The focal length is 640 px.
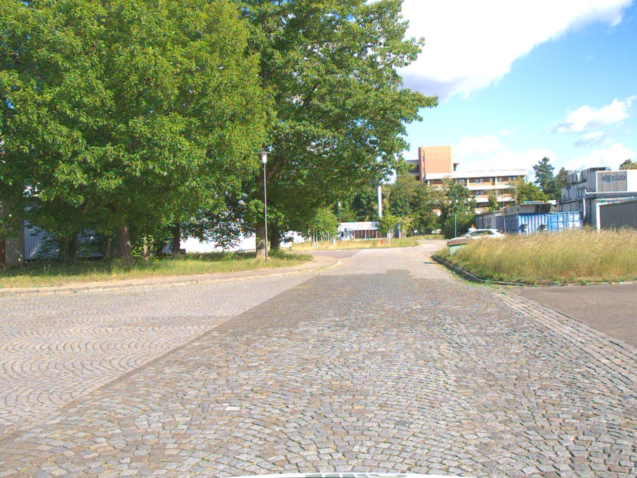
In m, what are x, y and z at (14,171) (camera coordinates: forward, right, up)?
(21.39, -10.09, 2.13)

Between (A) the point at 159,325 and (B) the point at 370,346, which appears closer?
(B) the point at 370,346

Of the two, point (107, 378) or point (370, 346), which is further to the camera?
point (370, 346)

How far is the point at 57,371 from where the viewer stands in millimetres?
7864

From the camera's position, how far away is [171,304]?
50.8 ft

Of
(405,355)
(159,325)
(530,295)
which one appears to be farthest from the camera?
(530,295)

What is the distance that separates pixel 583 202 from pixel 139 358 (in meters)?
47.6

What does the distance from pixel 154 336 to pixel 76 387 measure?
3493mm

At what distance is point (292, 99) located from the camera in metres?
41.7

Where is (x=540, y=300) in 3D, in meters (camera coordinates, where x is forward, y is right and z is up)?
(14.10, 4.87, -1.30)

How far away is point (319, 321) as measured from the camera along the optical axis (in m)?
11.4

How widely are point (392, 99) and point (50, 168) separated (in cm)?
1674

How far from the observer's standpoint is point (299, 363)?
7.60m

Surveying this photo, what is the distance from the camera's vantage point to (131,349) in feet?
29.8

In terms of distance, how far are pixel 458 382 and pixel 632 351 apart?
2.88m

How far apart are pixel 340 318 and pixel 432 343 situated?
3274 mm

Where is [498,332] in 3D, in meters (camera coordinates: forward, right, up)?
(9.73, 2.73, -1.34)

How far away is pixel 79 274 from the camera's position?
2514 cm

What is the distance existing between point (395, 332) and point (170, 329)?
4013mm

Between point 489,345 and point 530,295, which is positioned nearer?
point 489,345

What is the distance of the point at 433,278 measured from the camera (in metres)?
22.0

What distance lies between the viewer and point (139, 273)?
1011 inches

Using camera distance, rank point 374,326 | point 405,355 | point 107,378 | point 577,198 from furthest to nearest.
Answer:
point 577,198 → point 374,326 → point 405,355 → point 107,378
